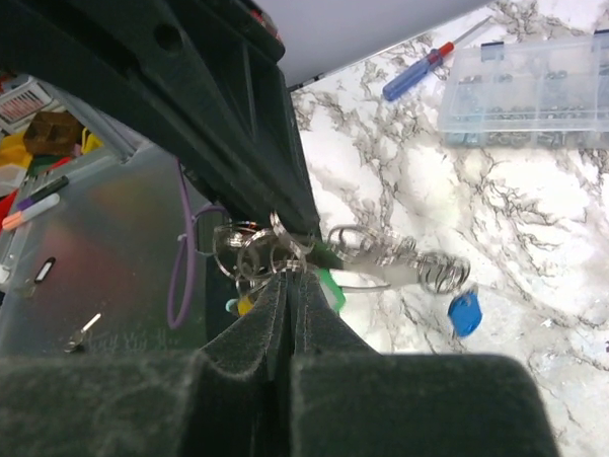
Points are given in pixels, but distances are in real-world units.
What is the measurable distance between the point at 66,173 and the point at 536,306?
0.84 metres

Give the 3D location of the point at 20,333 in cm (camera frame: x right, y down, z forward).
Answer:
(-41.7, 15.5, 58.7)

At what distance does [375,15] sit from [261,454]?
711mm

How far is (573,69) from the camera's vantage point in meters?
0.43

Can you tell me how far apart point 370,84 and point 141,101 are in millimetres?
518

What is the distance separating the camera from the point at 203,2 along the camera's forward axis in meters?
0.14

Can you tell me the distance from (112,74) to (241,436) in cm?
12.1

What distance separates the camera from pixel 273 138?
167 millimetres

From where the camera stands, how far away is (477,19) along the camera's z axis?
58.7 cm

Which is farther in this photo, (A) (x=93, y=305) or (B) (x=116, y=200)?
(B) (x=116, y=200)

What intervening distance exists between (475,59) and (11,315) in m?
0.77

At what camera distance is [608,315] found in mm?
313

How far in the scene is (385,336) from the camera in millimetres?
376

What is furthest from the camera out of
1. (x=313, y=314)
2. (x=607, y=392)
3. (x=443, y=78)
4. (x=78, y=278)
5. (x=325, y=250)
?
(x=78, y=278)

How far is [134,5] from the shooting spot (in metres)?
0.12

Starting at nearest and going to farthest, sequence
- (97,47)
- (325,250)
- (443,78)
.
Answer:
(97,47)
(325,250)
(443,78)

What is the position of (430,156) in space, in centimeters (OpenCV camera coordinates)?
(15.2, -8.7, 47.6)

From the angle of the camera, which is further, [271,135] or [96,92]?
[271,135]

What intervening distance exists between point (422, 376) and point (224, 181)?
0.12m

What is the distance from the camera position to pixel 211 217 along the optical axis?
22.28 inches

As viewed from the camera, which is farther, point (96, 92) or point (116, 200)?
point (116, 200)

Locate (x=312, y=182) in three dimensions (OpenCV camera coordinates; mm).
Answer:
(11, -61, 531)

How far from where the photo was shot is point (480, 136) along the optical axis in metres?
0.44
